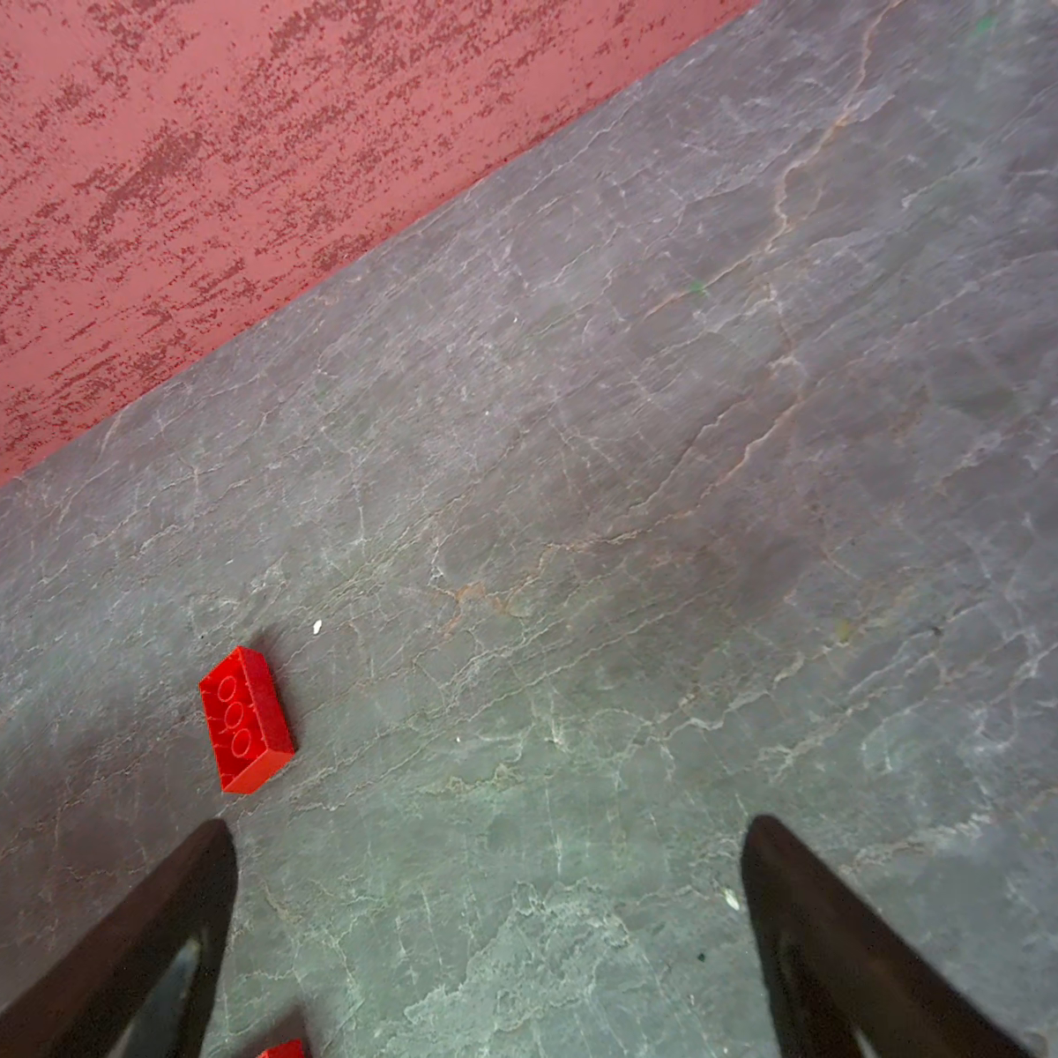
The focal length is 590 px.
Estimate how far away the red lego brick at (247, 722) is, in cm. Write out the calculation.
Actual size ≈ 6.9 cm
Endpoints: (232, 652), (261, 785)
Apparent size = √((261 − 232)² + (785 − 652)²) = 136 px
Depth = focal length × actual size / apparent size = 590 × 6.9 / 136 = 29.9 cm
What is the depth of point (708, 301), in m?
0.305
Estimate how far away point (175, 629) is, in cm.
39.2
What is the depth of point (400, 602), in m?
0.319
